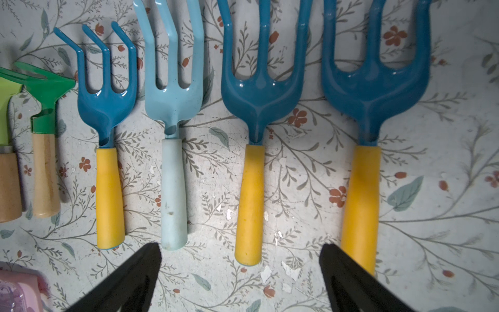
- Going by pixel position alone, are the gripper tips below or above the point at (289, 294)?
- Above.
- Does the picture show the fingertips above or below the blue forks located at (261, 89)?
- Below.
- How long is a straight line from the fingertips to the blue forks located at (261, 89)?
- About 4.8 in.
